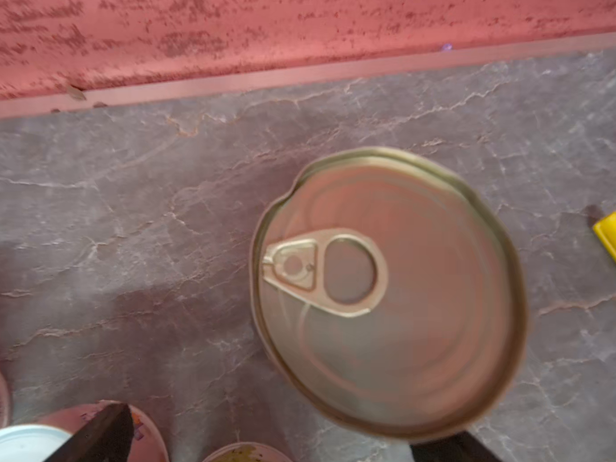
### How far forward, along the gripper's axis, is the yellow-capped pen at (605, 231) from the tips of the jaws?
approximately 0.119 metres

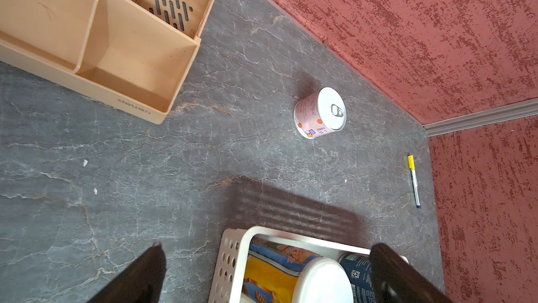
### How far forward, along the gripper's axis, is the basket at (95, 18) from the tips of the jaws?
approximately 0.142 metres

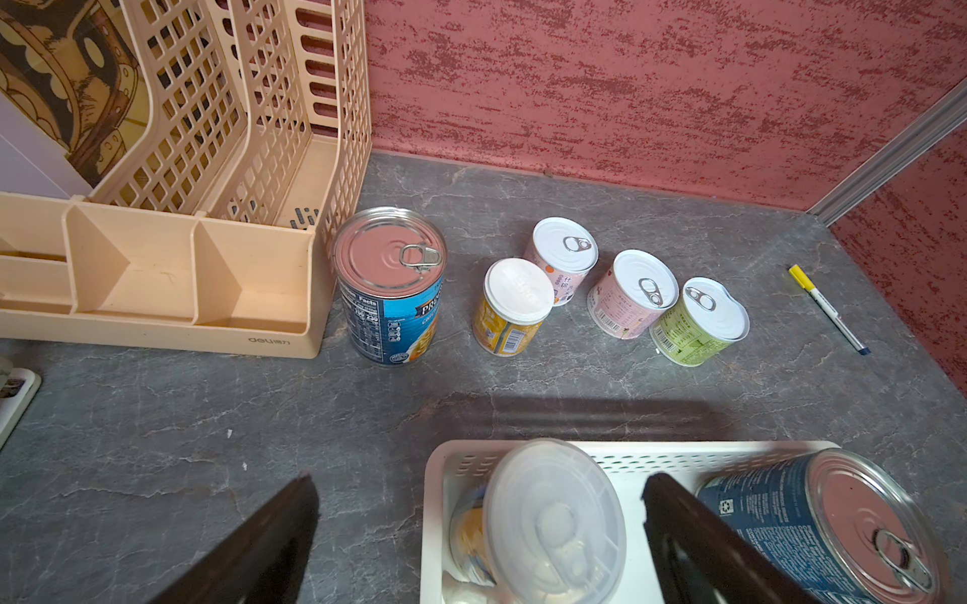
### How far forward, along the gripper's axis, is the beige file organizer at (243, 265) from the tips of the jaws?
approximately 0.216 metres

